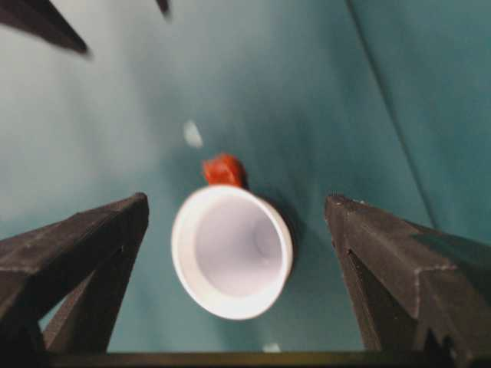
What is the depth value of the paper cup?
A. 0.200 m
B. 0.356 m
C. 1.123 m
D. 0.632 m
B
width of the paper cup?
A. 0.047 m
B. 0.145 m
C. 0.083 m
C
